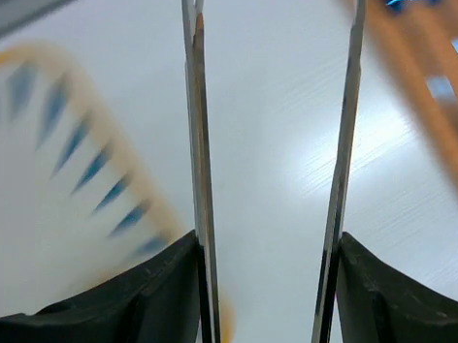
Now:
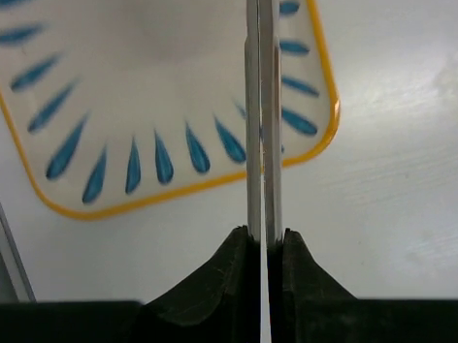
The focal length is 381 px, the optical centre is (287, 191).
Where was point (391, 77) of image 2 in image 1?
[257, 273]
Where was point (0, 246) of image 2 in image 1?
out of view
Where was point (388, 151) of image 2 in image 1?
[279, 334]
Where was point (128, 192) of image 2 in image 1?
out of view
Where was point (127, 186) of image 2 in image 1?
out of view
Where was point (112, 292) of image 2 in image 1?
out of view
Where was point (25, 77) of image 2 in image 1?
out of view
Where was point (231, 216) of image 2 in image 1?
out of view
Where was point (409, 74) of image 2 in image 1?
[272, 264]
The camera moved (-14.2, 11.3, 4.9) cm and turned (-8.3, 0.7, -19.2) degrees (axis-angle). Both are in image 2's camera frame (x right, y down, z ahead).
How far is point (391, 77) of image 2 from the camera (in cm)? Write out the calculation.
Match in image 1: (257, 273)
Lens distortion: small
Without the rotation = (257, 273) rotated by (8.3, -0.7, 19.2) degrees = (237, 203)
Disparity in x = 237 − 391 = -154 px
Pixels from centre = 237 − 287 = -50 px
Depth = (focal length × move right − pixels from centre × move ahead) ÷ disparity = (381 × (-14.2) − (-50) × 4.9) ÷ (-154) = (-5410.2 − (-245)) ÷ (-154) = -5165.2 ÷ (-154) = 33.5 cm
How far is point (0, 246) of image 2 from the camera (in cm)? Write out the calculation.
Match in image 1: out of view, so can't triangulate
Depth ≈ 33.5 cm
